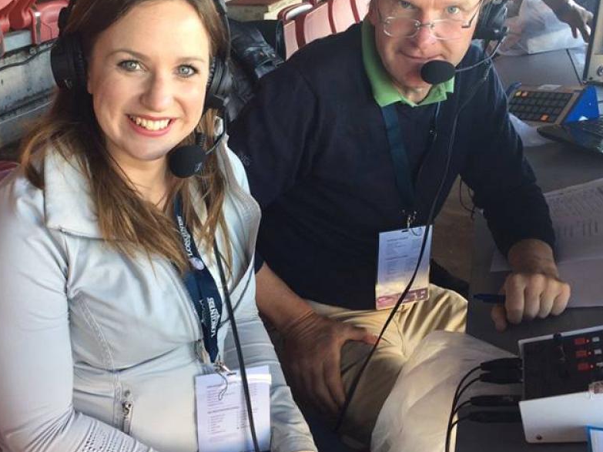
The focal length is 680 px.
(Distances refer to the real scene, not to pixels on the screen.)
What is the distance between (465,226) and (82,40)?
2.24 meters

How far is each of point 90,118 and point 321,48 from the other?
0.57m

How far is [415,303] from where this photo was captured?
1.57m

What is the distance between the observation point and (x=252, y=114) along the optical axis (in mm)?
1315

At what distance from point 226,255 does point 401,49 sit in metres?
0.54

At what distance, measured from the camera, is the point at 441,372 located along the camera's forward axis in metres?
0.98

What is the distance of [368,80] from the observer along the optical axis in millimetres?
1356

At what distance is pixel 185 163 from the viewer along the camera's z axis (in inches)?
37.6

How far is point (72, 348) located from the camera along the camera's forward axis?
3.11ft

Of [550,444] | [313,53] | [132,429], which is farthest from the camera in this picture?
[313,53]

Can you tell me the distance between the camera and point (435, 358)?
1.01 m

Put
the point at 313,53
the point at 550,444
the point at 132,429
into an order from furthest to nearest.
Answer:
the point at 313,53 > the point at 132,429 > the point at 550,444

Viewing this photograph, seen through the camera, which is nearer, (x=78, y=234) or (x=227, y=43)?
(x=78, y=234)

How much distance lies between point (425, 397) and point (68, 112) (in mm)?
663

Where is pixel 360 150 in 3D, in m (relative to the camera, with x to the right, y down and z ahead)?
(0.12, -0.15, 1.37)

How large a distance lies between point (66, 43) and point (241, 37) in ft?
4.90

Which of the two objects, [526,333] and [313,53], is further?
[313,53]

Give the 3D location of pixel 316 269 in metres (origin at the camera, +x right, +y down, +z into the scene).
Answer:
(0.03, 0.09, 1.49)

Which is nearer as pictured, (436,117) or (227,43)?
(227,43)

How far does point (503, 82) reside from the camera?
2.44 metres

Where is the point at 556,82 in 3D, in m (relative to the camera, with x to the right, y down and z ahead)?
(0.92, -0.52, 2.51)

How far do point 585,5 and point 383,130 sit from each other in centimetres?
273

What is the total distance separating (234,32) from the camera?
236 centimetres
